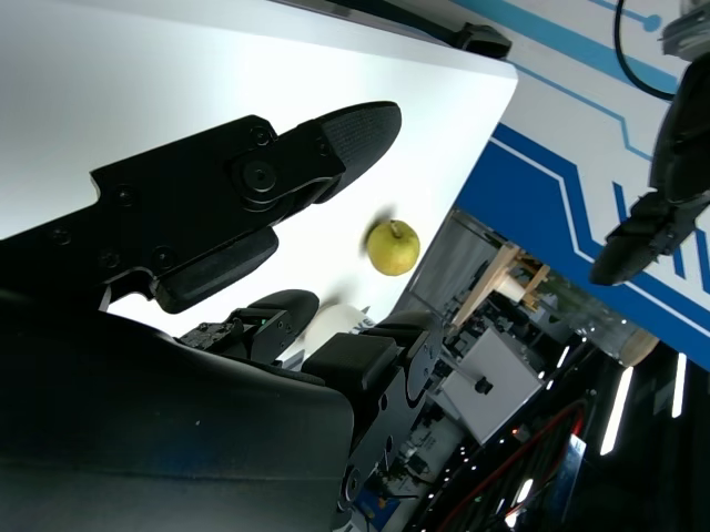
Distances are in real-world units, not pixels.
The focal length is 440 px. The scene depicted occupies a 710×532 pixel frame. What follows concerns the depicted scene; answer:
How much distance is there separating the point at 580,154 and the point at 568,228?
20.4cm

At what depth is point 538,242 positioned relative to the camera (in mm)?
1275

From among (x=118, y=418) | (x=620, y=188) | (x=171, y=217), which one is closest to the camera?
(x=118, y=418)

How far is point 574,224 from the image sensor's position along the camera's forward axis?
3.927 feet

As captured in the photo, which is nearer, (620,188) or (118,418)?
(118,418)

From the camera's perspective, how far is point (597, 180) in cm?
112.0

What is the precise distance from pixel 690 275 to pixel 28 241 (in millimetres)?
1319

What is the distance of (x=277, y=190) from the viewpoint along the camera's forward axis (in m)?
0.088

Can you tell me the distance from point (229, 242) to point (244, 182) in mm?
12

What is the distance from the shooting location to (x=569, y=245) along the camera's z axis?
122.3 centimetres

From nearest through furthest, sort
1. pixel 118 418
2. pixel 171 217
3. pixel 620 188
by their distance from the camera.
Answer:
pixel 118 418 → pixel 171 217 → pixel 620 188

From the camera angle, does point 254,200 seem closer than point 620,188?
Yes

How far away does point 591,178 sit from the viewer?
112.6 cm

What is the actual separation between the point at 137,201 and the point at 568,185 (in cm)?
126.7

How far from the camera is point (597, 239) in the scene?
117.2 cm

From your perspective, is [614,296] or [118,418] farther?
[614,296]

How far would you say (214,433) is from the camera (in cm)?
6.0

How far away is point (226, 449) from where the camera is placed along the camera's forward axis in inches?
2.42

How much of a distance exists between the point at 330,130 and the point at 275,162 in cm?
1.7

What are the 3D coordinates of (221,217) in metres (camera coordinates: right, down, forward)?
(-0.026, -0.010, 0.083)

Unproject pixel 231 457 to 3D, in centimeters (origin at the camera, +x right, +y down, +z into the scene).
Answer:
(-1.8, 2.7, 6.2)

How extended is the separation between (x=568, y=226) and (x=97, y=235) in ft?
4.268

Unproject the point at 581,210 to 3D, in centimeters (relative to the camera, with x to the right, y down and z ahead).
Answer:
(60.1, -15.9, 116.9)
